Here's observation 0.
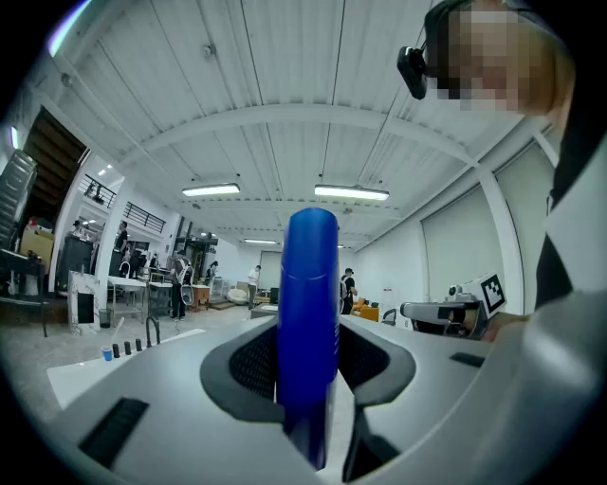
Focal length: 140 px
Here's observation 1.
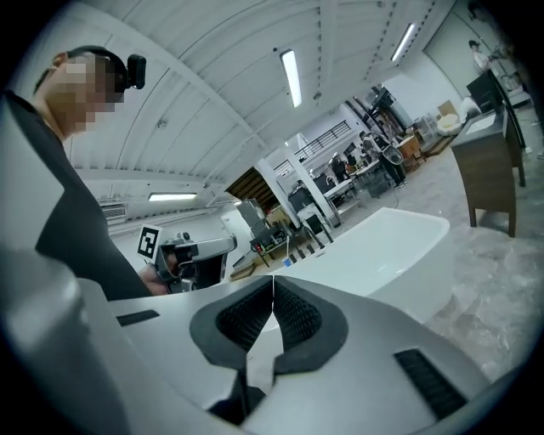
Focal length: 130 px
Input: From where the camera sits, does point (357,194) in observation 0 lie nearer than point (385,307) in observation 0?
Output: Yes
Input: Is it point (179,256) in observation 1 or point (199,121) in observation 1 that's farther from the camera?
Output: Point (199,121) in observation 1
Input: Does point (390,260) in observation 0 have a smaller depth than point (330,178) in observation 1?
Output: No
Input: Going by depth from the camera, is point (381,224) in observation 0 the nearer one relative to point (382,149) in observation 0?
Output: No
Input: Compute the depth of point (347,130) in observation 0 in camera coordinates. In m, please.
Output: 1.39m
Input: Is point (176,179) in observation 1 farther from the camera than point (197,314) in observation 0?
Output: No
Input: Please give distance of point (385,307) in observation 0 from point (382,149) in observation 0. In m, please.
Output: 3.40m
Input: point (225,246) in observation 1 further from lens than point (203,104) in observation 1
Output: No
